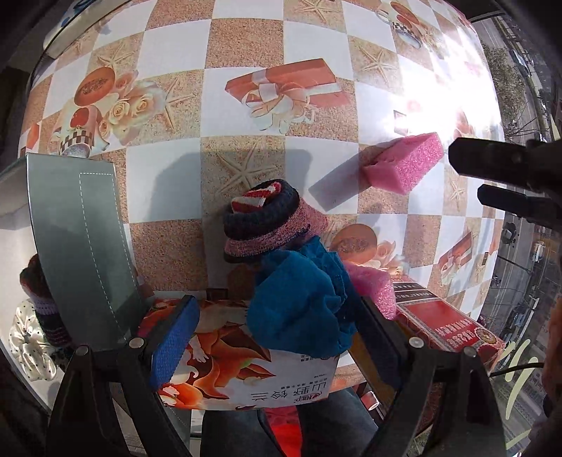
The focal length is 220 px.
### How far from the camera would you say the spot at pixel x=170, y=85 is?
0.126 m

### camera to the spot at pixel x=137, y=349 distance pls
0.064 m

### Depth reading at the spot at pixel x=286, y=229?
0.122 m

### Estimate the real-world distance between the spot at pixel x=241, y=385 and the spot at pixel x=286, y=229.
0.117 m

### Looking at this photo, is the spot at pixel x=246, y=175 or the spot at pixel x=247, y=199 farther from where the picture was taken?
The spot at pixel x=246, y=175

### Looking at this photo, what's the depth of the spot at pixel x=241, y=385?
0.131 m

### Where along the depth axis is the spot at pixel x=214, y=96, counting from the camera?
0.136 m

